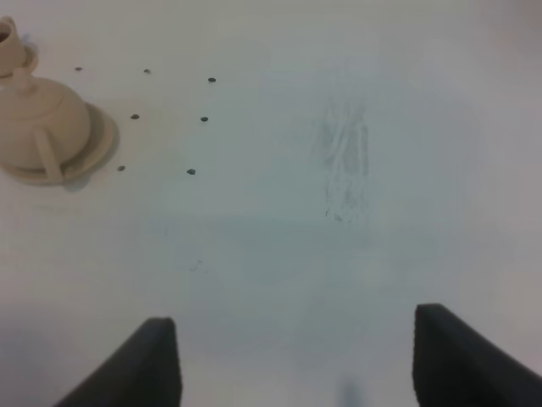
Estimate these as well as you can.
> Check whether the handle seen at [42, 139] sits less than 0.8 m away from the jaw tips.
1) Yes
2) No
1) Yes
